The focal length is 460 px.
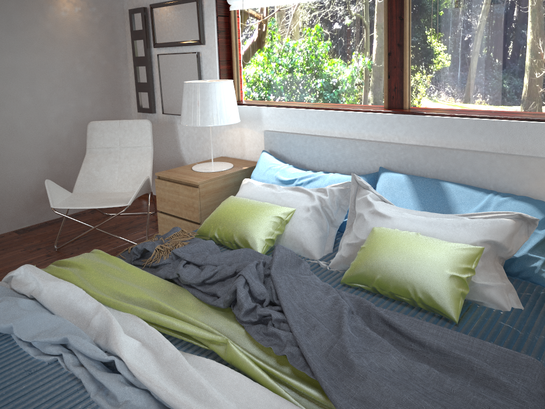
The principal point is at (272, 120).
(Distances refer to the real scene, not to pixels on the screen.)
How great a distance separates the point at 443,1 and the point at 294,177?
1.27 m

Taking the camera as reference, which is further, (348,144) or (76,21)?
(76,21)

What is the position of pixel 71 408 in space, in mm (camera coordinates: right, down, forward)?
(-556, 794, 1281)

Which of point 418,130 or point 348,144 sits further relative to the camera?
point 348,144

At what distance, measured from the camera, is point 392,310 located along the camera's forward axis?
171cm

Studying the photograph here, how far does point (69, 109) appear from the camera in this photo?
3.83 meters

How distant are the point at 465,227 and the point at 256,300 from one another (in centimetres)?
90

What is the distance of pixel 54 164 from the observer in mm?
3759

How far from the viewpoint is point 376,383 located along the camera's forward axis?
1122 mm

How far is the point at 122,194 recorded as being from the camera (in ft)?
11.3

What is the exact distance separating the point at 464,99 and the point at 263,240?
1288mm

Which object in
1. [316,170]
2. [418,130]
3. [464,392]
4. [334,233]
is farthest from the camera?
[316,170]

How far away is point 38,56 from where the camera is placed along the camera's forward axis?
361cm

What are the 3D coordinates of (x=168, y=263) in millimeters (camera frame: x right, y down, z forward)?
(-449, 620, 2005)

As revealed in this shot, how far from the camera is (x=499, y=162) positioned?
2.22 m

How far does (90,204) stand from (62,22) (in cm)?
156

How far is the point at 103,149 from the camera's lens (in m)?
3.60

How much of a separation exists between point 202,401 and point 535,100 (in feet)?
6.46

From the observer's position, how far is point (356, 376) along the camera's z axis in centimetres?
117

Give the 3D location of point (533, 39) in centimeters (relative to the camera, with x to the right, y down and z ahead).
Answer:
(125, -38, 222)

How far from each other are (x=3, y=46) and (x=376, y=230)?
300 centimetres

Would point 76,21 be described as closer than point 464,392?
No

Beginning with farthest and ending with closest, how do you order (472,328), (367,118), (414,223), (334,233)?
(367,118) → (334,233) → (414,223) → (472,328)
